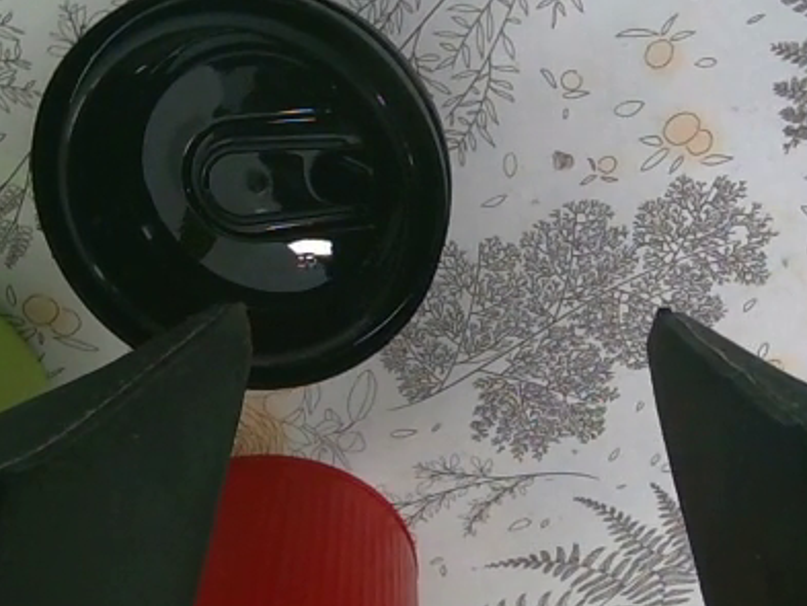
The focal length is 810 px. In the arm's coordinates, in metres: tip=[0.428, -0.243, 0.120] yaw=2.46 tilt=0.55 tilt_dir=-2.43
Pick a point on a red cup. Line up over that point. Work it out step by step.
Red cup: at (309, 582)
Spot straight below the gripper: (434, 259)
Error right in the picture ~ -0.035 m
Error up in the picture ~ -0.104 m
Picture right, in the arm's axes = (cos(yaw), sin(yaw)) = (cos(2.46), sin(2.46)) = (-0.777, 0.630)
Picture up, in the arm's axes = (-sin(yaw), cos(yaw)) = (-0.630, -0.777)
Move = error right * picture right + error up * picture up = -0.035 * (-0.777, 0.630) + (-0.104) * (-0.630, -0.777) = (0.093, 0.059) m
Target = tip + move = (0.428, -0.243) + (0.093, 0.059) = (0.521, -0.184) m
Length of the move = sqrt(0.093**2 + 0.059**2) = 0.110 m
Lined up before the move (within 0.02 m)? 0.110 >= 0.02, so no
